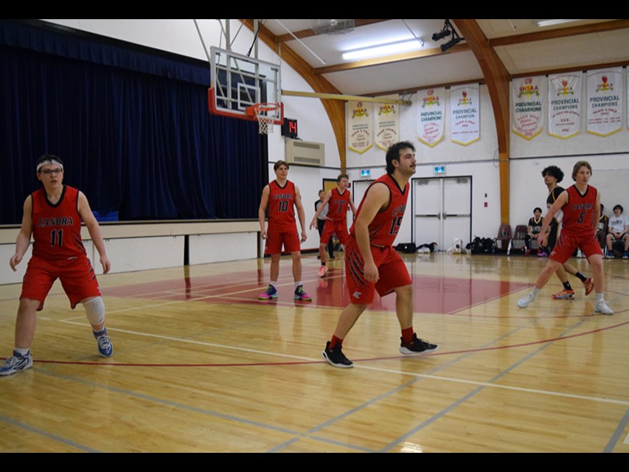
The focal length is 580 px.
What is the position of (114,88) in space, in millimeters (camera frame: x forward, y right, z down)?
(13740, -4688, -3470)

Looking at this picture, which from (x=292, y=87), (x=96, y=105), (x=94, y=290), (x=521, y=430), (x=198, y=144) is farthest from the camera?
(x=292, y=87)

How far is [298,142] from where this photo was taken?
18.9 metres

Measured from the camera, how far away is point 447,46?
15843 millimetres

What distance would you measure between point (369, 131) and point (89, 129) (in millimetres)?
10441

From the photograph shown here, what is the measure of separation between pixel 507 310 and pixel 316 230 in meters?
13.5

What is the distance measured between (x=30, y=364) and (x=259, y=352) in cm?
191

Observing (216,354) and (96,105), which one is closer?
(216,354)

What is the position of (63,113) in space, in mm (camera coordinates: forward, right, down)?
(12774, -5483, -2662)

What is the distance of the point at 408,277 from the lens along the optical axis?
5016 millimetres

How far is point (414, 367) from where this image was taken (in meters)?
4.72

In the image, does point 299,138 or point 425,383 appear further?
point 299,138

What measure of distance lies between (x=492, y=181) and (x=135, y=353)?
1529 centimetres

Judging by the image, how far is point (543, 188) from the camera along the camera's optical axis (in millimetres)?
17626

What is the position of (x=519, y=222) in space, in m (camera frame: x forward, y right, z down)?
(18.08, 6.35, -0.42)

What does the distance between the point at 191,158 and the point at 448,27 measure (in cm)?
774

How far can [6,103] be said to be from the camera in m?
11.8

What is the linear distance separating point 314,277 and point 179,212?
5.59m

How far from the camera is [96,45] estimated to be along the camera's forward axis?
13092mm

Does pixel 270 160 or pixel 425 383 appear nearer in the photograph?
pixel 425 383

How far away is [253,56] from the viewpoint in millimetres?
17414

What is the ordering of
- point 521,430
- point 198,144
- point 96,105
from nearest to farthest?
point 521,430 → point 96,105 → point 198,144

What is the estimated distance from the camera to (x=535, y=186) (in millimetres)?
17767
